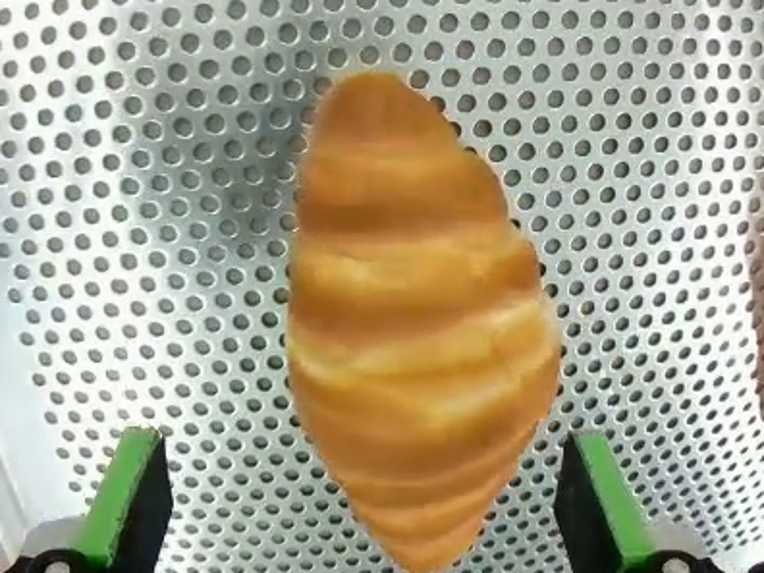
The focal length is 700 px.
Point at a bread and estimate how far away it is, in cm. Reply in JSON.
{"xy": [425, 334], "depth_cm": 15.1}
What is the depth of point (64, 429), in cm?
20.1
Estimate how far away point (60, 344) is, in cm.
19.0
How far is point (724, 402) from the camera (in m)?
0.222
